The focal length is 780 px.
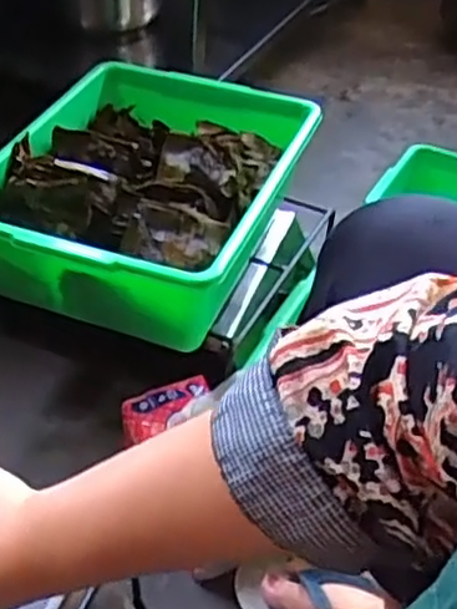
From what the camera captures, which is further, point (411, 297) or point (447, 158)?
point (447, 158)

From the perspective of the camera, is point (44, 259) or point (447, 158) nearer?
point (44, 259)

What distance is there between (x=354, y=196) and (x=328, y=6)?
0.804m

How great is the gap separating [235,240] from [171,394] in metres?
0.204

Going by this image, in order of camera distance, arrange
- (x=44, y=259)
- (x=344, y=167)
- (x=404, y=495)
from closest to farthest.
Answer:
1. (x=404, y=495)
2. (x=44, y=259)
3. (x=344, y=167)

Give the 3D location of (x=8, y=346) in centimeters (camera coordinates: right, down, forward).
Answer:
(-29.4, 5.6, 101.2)

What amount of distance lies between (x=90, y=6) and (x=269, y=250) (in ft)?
2.029

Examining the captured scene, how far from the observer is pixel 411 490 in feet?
1.221

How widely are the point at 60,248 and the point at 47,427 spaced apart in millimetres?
278

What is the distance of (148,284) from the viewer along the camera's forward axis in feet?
2.404

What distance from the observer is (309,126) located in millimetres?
948

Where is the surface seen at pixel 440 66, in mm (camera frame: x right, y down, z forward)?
(469, -535, 1811)

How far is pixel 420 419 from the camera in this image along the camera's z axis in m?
0.351

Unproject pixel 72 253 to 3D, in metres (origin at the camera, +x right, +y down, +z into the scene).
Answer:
(-0.149, -0.049, 0.729)

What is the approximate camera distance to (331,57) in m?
1.723

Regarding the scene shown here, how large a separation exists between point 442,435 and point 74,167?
598 millimetres

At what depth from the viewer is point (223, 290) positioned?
72.8 cm

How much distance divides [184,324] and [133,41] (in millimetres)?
900

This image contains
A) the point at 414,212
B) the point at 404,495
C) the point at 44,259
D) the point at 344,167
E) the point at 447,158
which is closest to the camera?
the point at 404,495

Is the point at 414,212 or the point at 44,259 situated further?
the point at 44,259

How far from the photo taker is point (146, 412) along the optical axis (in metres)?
0.843

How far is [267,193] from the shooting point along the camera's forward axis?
0.851 metres

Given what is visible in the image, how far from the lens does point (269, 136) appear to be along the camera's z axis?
3.406 ft
